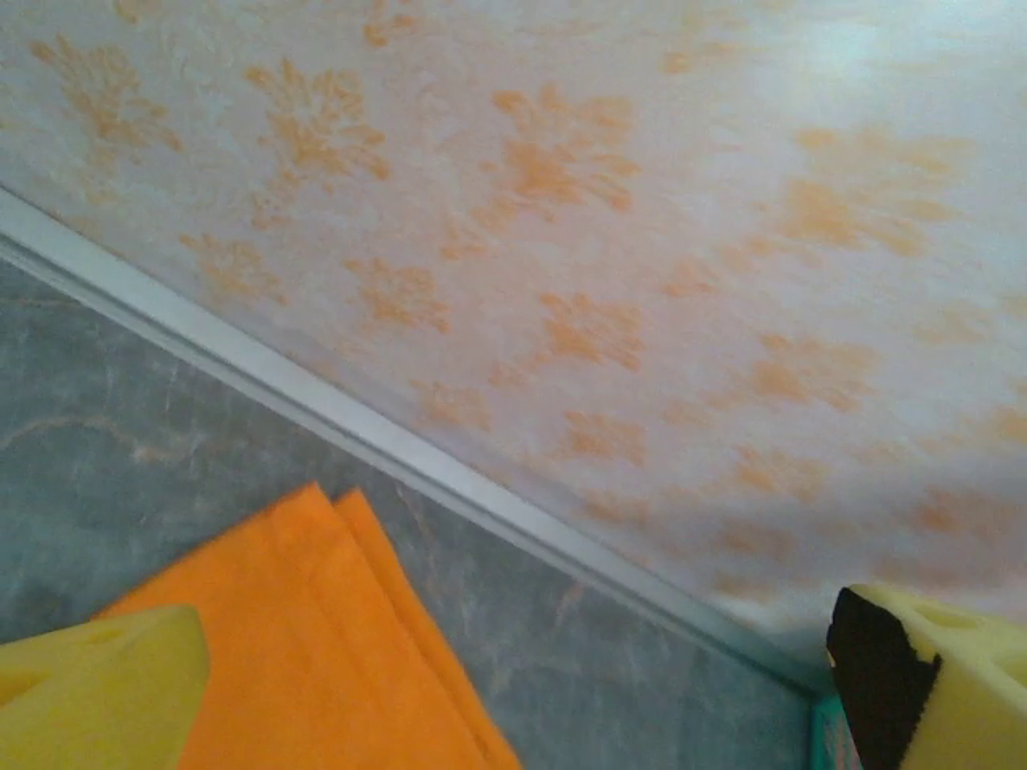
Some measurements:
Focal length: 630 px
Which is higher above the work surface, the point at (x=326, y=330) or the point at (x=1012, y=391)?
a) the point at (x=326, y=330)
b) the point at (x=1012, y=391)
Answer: b)
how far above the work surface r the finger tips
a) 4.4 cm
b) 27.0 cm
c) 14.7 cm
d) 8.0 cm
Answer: b)
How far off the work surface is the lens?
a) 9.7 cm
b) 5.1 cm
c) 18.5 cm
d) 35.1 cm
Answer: d)
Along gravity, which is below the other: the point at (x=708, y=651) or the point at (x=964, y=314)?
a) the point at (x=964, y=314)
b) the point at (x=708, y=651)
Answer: b)
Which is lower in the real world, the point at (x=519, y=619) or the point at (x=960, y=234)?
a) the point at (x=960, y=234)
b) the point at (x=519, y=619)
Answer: b)
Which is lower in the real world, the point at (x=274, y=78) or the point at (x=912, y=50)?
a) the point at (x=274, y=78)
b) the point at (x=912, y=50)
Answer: a)
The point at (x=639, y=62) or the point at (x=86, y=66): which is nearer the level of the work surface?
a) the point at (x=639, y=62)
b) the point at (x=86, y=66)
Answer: b)
